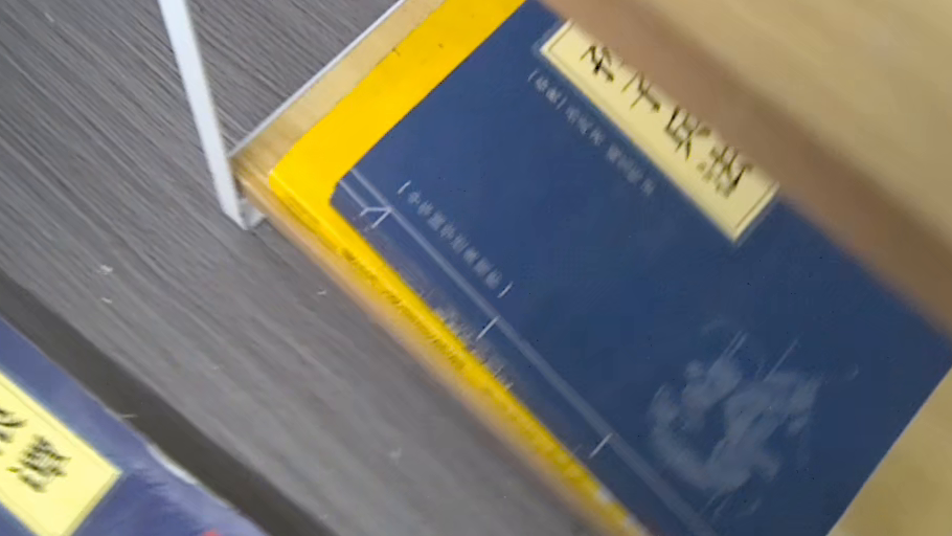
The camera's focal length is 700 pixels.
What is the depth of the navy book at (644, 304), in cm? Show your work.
Physical size ≈ 18.3 cm
Opposite edges: (416, 103), (857, 491)
Apparent size = sqrt((857 - 416)^2 + (491 - 103)^2) = 587 px
Depth = focal length * physical size / apparent size = 700 * 18.3 / 587 = 21.8 cm
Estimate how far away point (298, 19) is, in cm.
33.8
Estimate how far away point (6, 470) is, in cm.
24.6
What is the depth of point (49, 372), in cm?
25.7
